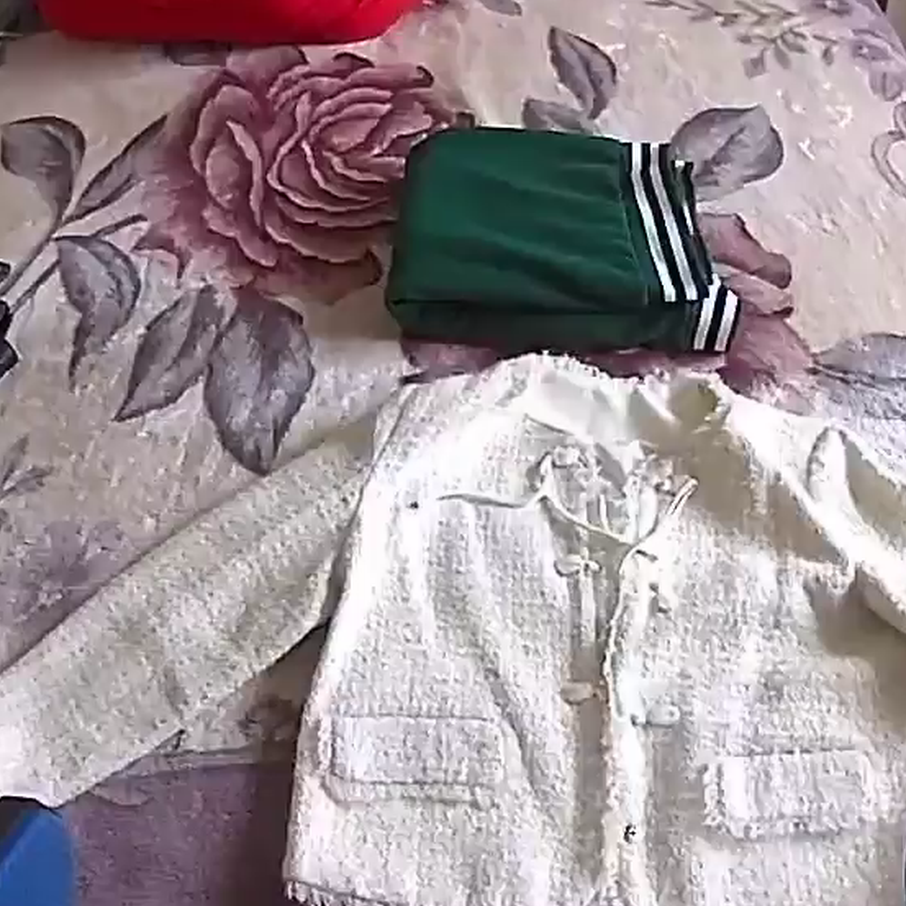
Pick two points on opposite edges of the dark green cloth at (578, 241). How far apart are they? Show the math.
True span ≈ 35.2 cm
Opposite edges: (397, 230), (706, 249)
Span in pixels = sqrt((706 - 397)^2 + (249 - 230)^2) = 310 px
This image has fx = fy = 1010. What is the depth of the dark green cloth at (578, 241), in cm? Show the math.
Distance from the camera = focal length * true span / span in pixels = 1010 * 35.2 / 310 = 114.7 cm
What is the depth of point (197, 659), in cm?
89.6
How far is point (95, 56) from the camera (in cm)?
153.8
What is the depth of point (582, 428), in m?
1.027
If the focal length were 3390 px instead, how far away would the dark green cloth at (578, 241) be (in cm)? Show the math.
Distance from the camera = focal length * true span / span in pixels = 3390 * 35.2 / 310 = 384.9 cm
